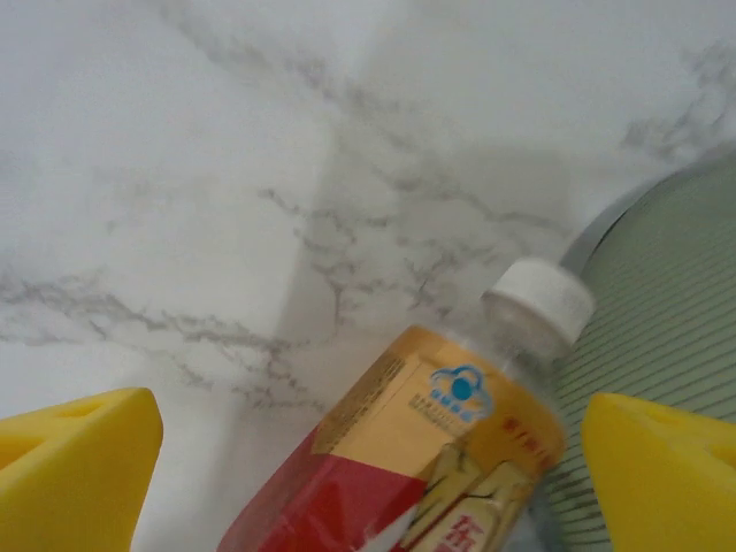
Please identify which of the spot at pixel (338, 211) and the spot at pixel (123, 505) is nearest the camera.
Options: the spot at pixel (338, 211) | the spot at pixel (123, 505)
the spot at pixel (123, 505)

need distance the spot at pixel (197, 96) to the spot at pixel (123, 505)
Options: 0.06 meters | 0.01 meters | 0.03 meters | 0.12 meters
0.12 meters

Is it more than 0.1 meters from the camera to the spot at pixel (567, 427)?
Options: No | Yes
Yes

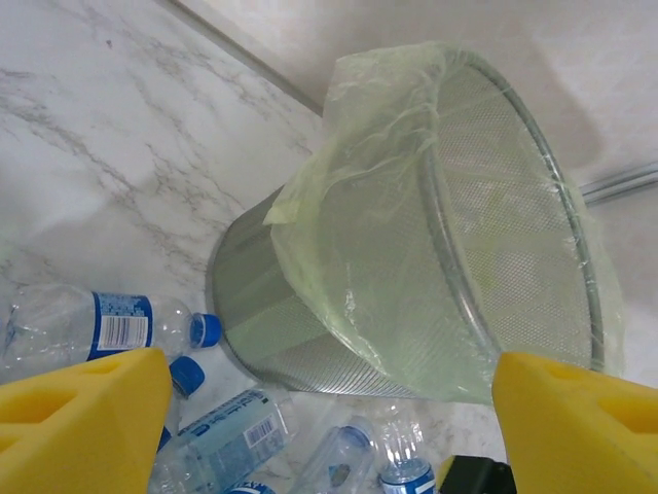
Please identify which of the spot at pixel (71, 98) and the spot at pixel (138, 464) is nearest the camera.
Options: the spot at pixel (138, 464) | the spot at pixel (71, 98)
the spot at pixel (138, 464)

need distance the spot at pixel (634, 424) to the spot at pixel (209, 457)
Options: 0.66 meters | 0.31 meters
0.31 meters

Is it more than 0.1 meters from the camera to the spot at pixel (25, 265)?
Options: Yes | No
Yes

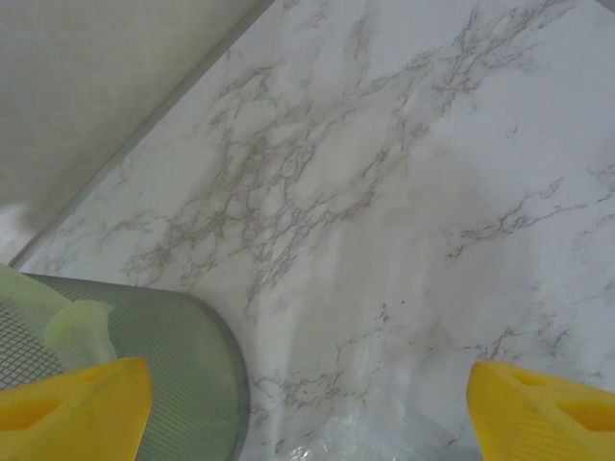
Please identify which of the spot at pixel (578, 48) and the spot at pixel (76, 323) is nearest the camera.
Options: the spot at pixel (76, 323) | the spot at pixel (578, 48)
the spot at pixel (76, 323)

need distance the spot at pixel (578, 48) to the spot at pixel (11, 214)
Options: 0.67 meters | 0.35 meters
0.67 meters

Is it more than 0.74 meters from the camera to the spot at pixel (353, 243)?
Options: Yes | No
No

